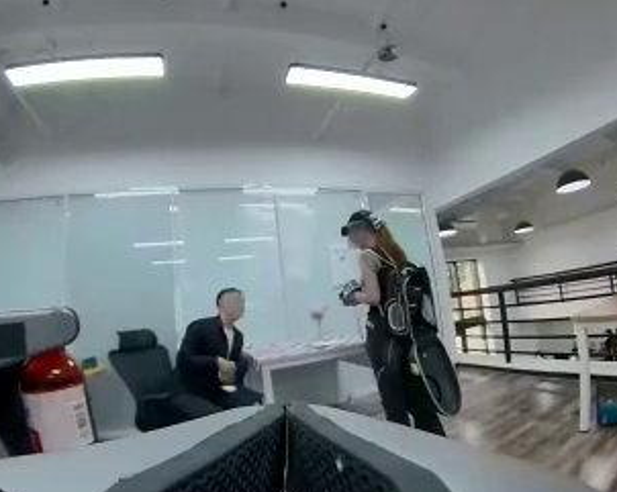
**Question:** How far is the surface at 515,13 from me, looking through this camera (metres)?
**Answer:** About 2.49 meters from the camera.

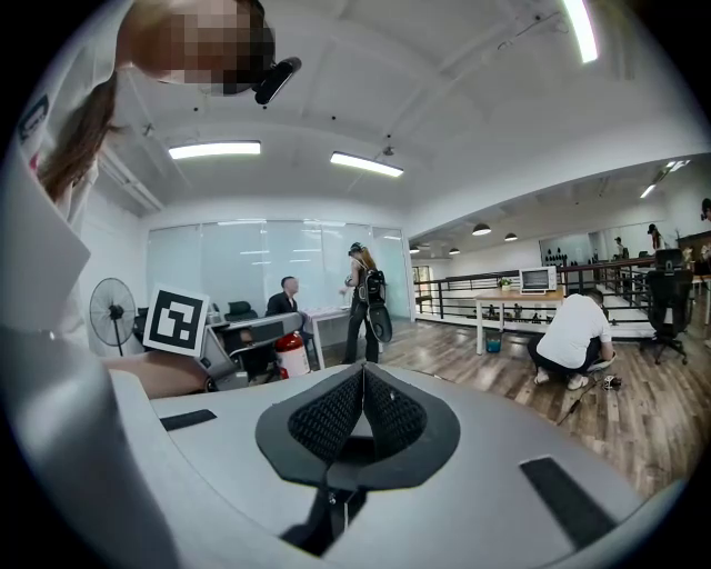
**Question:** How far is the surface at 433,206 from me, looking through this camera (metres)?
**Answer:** About 3.35 meters from the camera.

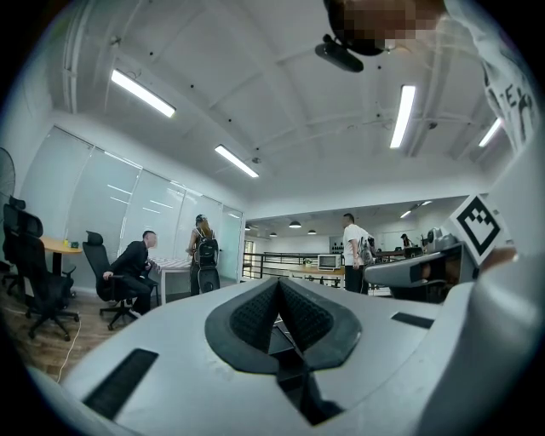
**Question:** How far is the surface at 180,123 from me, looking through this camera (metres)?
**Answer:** About 2.13 meters from the camera.

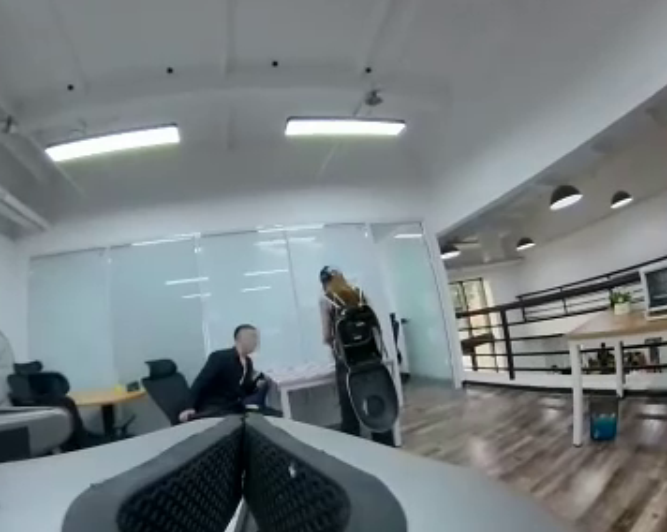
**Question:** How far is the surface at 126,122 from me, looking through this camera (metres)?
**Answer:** About 2.43 meters from the camera.

